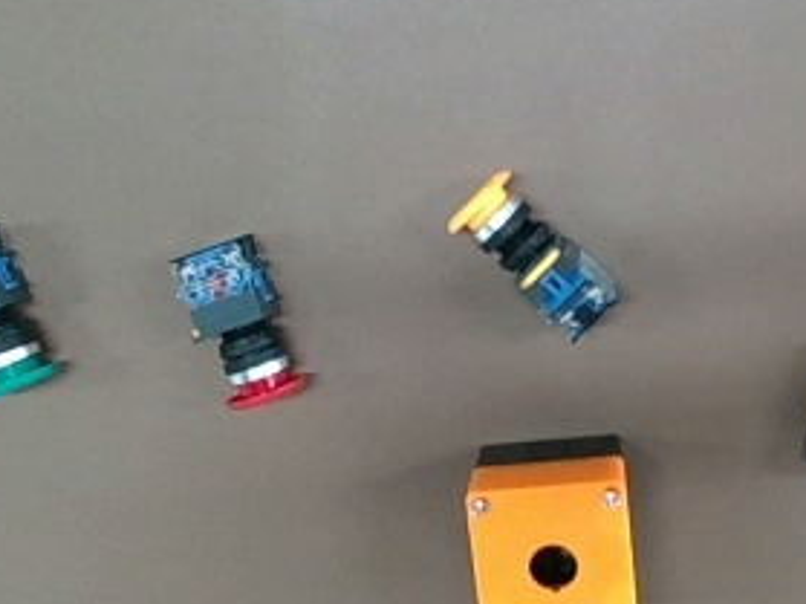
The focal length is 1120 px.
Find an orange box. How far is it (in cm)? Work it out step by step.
Pixel: (550, 498)
Edge pixels: (472, 551), (630, 537)
Size in pixels = sqrt((630 - 472)^2 + (551 - 537)^2) = 159 px
Actual size: about 7.1 cm
Depth = focal length * actual size / size in pixels = 1120 * 7.1 / 159 = 50.0 cm
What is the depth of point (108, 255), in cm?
54.0
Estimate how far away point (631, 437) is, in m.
0.55
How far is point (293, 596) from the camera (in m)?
0.58
